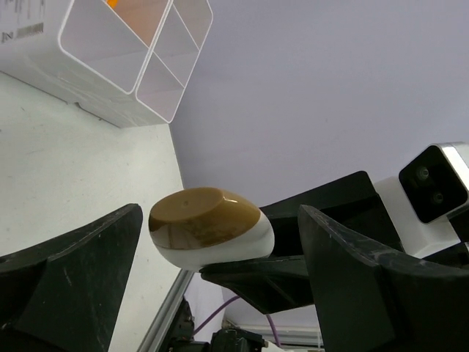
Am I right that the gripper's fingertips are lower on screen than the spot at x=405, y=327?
no
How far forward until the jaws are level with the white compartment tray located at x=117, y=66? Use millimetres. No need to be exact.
around 193 millimetres
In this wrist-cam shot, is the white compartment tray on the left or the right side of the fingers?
left
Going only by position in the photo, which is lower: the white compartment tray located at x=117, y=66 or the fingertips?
the fingertips
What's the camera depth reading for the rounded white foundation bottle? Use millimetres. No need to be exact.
around 130 millimetres
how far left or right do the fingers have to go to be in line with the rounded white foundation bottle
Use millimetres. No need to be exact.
3 millimetres to the left
